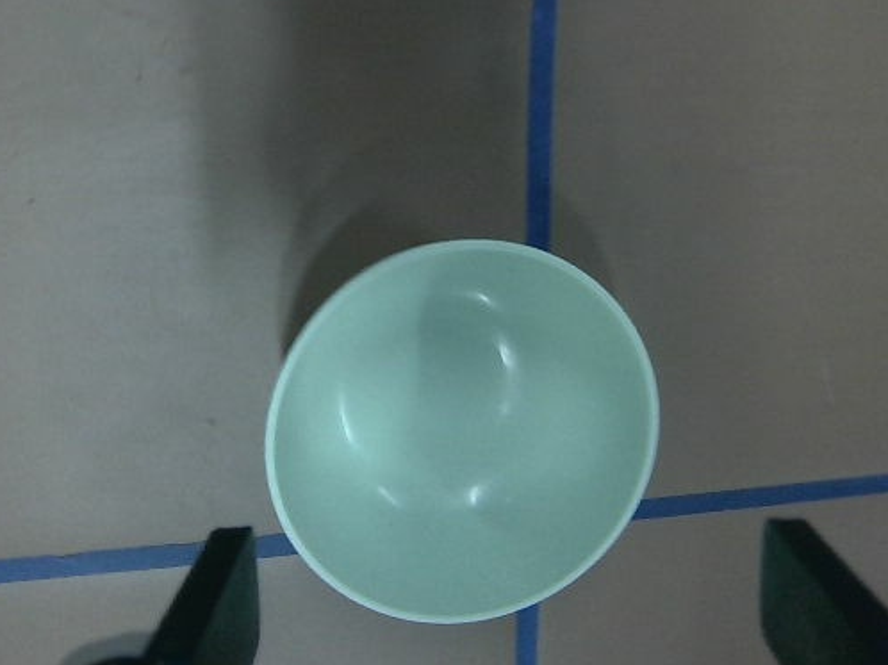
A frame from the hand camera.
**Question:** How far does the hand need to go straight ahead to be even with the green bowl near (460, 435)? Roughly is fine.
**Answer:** 7 inches

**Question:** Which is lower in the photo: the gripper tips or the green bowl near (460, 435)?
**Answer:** the gripper tips

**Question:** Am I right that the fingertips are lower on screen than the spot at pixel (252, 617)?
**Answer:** no

